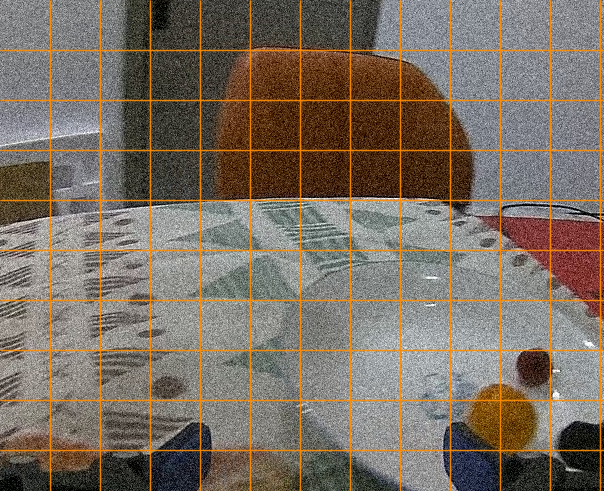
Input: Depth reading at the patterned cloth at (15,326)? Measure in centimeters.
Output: 28.3
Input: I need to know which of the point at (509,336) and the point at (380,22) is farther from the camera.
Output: point at (380,22)
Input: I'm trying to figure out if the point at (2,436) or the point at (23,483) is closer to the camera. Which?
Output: point at (23,483)
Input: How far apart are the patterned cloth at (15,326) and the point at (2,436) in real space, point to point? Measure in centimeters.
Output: 10.7
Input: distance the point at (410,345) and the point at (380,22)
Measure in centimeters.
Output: 161.8
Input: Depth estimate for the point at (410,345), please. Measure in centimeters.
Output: 29.9
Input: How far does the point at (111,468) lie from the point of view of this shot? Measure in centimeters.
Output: 8.6
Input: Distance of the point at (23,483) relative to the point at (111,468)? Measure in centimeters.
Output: 2.0
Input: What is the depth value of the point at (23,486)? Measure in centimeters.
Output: 7.4
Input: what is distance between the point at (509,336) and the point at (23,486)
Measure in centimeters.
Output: 30.1
